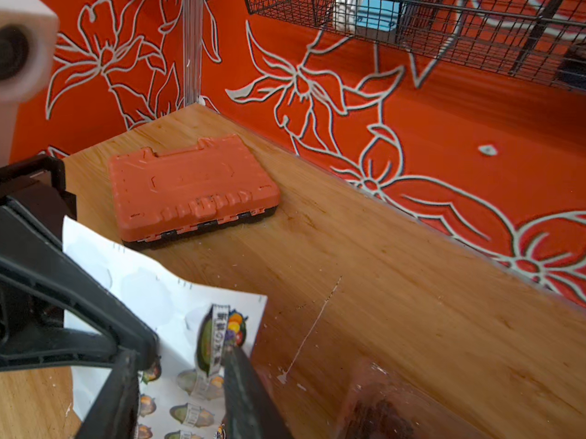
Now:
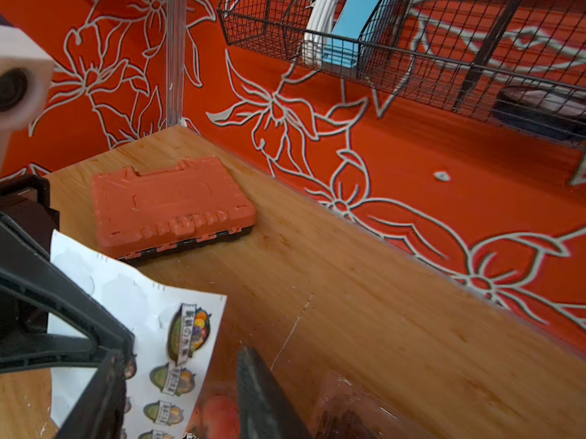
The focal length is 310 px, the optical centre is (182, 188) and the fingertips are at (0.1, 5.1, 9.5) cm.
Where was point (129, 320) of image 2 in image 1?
[152, 319]
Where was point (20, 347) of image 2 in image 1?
[35, 343]
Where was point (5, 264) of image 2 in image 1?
[13, 255]
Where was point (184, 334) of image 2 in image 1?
[216, 339]
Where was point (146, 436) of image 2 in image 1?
[173, 436]
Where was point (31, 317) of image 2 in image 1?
[47, 310]
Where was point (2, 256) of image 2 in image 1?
[10, 246]
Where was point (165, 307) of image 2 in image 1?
[192, 307]
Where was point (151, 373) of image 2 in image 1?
[178, 376]
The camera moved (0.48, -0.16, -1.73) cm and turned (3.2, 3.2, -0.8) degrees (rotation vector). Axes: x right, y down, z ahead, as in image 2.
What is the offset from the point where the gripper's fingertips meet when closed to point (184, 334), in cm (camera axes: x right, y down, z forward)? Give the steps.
In image 1: (216, 339)
Lens distortion: small, but non-square pixels can throw off triangulation
Depth by eye ≈ 12.4 cm
Right of the camera ≈ 0.1 cm
Down from the camera ≈ 5.4 cm
Offset = (right, down, depth) − fingertips = (0.1, 5.4, 12.4) − (0.1, 5.1, 9.5) = (0.0, 0.3, 2.9) cm
Between the fingers? no
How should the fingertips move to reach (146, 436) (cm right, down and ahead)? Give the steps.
In image 1: (173, 436)
Lens distortion: small
Corrected for the turn = (173, 436) rotated by (-3.2, -3.2, 0.8) degrees = (151, 466)
Parallax in y = 466 − 436 = 30 px
Pixels from centre = 466 − 188 = 278 px
Depth = (focal length × move down − pixels from centre × move ahead) ÷ parallax = (310 × (-0.16) − 278 × (-1.73)) ÷ 30 = (-49.6 − (-480.94)) ÷ 30 = 431.34 ÷ 30 = 14.4 cm
Right of the camera ≈ -1.7 cm
Down from the camera ≈ 10.8 cm
Offset = (right, down, depth) − fingertips = (-1.7, 10.8, 14.4) − (0.1, 5.1, 9.5) = (-1.8, 5.7, 4.9) cm
Between the fingers? no
